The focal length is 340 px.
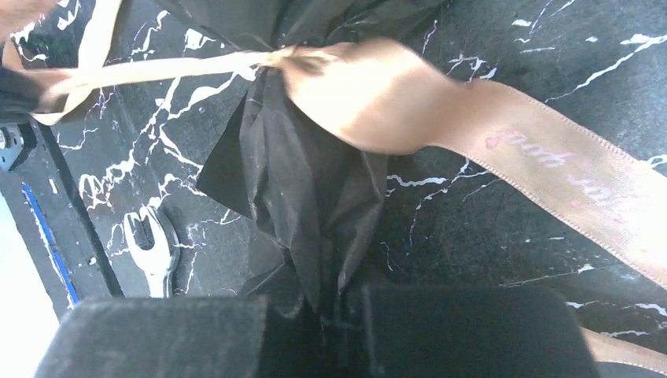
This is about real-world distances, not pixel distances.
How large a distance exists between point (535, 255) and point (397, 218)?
0.050 meters

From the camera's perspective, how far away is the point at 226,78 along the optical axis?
0.549 ft

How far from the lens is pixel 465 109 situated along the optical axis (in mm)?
110

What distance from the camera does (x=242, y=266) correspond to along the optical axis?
0.630 ft

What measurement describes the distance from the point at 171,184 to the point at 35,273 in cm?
27.3

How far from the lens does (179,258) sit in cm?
22.0

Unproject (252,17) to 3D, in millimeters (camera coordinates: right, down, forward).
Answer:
(-21, -45, 87)

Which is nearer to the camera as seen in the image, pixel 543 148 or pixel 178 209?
pixel 543 148

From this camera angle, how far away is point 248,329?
0.105 feet

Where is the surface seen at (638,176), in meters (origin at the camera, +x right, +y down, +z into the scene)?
(0.087, -0.005, 0.097)

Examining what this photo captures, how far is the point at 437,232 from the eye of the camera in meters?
0.131

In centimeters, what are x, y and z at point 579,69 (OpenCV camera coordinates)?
(7.2, -3.6, 9.9)

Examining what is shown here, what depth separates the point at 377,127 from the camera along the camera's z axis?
0.311ft

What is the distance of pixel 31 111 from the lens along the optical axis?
0.380 ft

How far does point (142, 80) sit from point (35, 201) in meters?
0.227

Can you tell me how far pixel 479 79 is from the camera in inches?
4.35

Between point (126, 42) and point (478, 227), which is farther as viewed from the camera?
point (126, 42)

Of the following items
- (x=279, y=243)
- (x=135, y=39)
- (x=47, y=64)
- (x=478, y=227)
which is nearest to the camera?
(x=279, y=243)

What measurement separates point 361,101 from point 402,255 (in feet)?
0.244

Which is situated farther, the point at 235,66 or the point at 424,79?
the point at 235,66

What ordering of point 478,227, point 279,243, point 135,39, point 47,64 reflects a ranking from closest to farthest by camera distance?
point 279,243 < point 478,227 < point 135,39 < point 47,64

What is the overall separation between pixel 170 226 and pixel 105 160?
78mm

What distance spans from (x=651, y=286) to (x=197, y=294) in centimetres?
22.2
